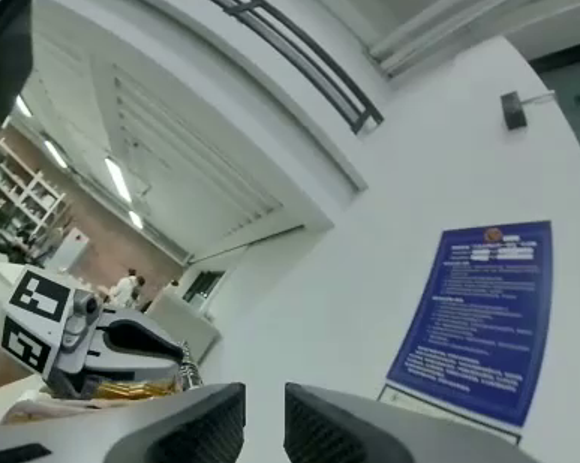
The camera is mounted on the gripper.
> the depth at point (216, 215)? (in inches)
106.0 in
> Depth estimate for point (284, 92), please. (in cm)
108.3 cm
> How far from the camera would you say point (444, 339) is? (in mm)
413 mm
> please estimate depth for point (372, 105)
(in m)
1.956 m
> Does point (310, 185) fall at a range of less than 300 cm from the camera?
Yes
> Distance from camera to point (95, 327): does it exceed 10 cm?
Yes
